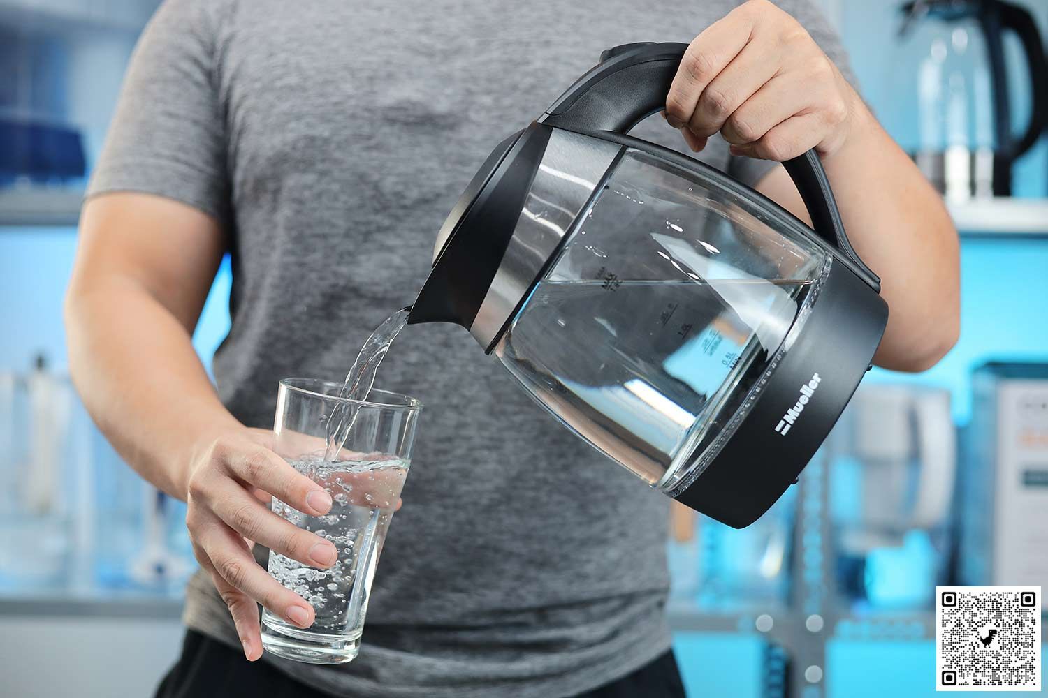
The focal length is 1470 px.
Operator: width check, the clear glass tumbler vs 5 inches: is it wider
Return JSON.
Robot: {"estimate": false}
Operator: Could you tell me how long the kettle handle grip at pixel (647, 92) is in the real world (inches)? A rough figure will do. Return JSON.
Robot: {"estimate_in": 7}
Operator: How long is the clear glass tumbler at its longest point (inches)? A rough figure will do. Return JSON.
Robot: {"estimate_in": 6}
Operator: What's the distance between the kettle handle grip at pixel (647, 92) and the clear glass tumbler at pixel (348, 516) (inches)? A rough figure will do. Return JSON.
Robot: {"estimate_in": 10}
